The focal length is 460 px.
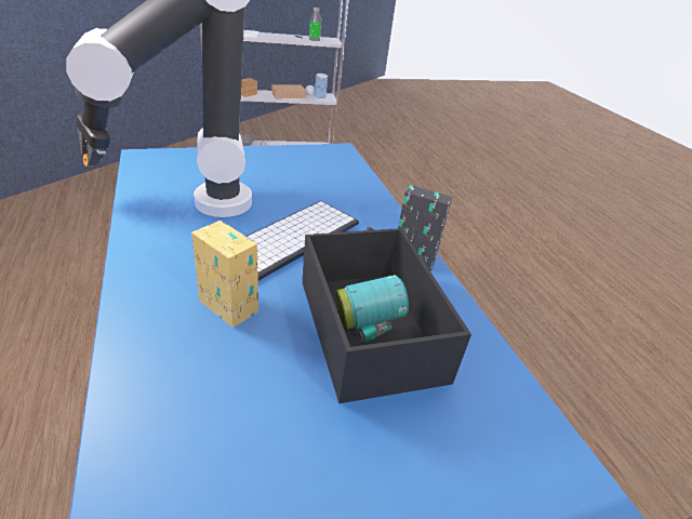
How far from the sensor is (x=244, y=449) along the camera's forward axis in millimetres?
645

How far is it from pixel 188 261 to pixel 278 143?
199.7 cm

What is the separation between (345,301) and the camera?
0.771m

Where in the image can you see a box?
[424, 221]

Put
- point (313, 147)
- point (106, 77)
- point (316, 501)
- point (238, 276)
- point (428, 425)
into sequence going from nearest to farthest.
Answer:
point (316, 501) → point (428, 425) → point (238, 276) → point (106, 77) → point (313, 147)

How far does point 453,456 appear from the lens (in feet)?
2.195

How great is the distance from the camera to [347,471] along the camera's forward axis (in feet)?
2.080

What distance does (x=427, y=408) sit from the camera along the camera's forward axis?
73.2cm

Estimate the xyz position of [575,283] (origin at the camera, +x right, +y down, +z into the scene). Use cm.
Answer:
(125.7, 13.3, 251.7)

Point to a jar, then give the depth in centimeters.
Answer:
[372,302], 77.3 centimeters

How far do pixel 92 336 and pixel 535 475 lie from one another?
5.837ft

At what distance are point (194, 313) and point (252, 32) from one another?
80.83 inches

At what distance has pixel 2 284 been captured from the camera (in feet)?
6.743

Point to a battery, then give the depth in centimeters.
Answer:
[372,331], 81.5 centimeters

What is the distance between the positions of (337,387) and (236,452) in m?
0.175

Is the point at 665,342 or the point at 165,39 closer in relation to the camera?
the point at 165,39

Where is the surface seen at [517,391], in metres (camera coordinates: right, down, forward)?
(0.290, 0.224, 0.778)

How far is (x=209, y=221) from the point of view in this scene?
109.7 centimetres

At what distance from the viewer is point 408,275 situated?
903 millimetres

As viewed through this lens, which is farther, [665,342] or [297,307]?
[665,342]
